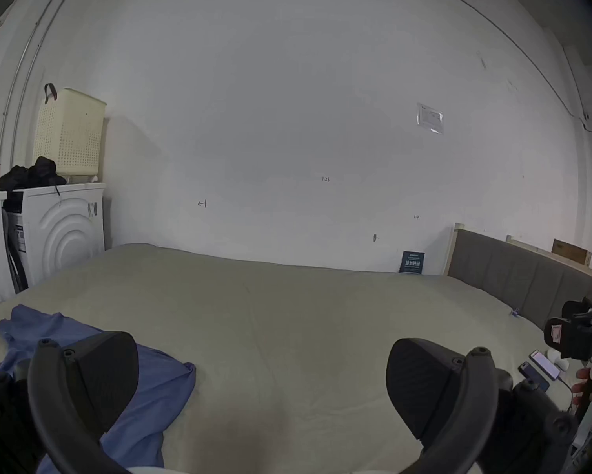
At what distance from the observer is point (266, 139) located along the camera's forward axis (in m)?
1.071

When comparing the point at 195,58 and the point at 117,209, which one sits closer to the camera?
the point at 195,58

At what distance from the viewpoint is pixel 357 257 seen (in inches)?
49.28

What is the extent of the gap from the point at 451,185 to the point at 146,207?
6.241ft

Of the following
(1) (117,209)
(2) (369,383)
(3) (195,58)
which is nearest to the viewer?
(2) (369,383)

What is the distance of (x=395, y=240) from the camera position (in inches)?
49.67

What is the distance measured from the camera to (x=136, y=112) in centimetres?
94.2

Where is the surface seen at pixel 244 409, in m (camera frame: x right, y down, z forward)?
(-0.077, 0.300, 0.305)

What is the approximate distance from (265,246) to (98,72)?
5.581 feet

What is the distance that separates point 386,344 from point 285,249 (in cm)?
75.5

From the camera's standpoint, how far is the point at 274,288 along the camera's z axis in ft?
2.748

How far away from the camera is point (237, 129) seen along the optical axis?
1043 mm

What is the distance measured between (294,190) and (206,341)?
86.0 centimetres

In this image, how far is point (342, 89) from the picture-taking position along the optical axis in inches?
41.35

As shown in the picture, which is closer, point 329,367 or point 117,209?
point 329,367

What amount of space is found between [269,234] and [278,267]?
0.620 ft

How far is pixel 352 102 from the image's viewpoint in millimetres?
1072

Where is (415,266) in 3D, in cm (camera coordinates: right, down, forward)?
(76.8, 18.9, 130.7)

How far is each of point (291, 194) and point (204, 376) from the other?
94.3 centimetres

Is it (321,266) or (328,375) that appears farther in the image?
(321,266)

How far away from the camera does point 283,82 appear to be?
101.1 cm

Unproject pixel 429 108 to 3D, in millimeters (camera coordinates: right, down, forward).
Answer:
(882, -794, 1120)

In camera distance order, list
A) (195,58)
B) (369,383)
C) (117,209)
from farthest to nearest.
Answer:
(117,209)
(195,58)
(369,383)
